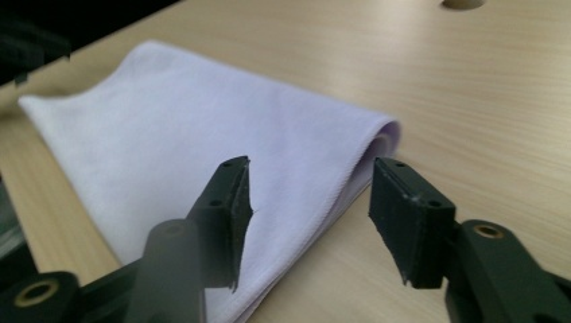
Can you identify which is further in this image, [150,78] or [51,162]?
[150,78]

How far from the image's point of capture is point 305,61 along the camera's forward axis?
0.339m

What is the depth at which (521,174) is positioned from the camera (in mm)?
190

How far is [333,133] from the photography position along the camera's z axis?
218 millimetres

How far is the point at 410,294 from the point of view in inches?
6.11

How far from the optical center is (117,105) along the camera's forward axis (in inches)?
13.52

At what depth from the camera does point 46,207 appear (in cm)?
25.7

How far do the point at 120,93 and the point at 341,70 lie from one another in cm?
27.0

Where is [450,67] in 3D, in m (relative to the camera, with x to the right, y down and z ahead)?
(0.159, -0.091, 0.279)

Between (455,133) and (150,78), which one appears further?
(150,78)

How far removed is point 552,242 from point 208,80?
1.043 feet

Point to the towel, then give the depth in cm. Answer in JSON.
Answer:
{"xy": [202, 135], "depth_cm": 27.1}

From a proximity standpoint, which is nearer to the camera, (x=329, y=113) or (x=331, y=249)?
(x=331, y=249)

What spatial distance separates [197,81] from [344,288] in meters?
0.270

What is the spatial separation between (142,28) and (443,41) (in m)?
0.495

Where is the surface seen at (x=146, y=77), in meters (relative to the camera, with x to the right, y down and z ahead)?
(-0.177, -0.109, 0.373)

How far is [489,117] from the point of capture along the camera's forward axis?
8.96 inches

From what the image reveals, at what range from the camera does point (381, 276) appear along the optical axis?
0.541 ft
